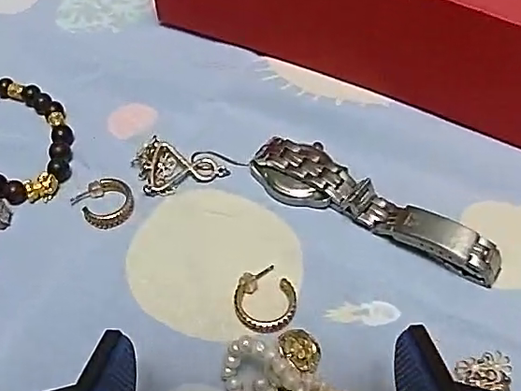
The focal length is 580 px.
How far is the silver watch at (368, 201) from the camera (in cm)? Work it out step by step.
Physical span ≈ 8.5 cm
Edges: (255, 154), (500, 257)
Apparent span = √((500 - 255)² + (257 - 154)²) = 266 px
Depth = focal length · physical span / apparent span = 580 · 8.5 / 266 = 18.5 cm
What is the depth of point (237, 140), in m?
0.20
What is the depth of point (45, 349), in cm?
15.0
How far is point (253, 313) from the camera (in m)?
0.16
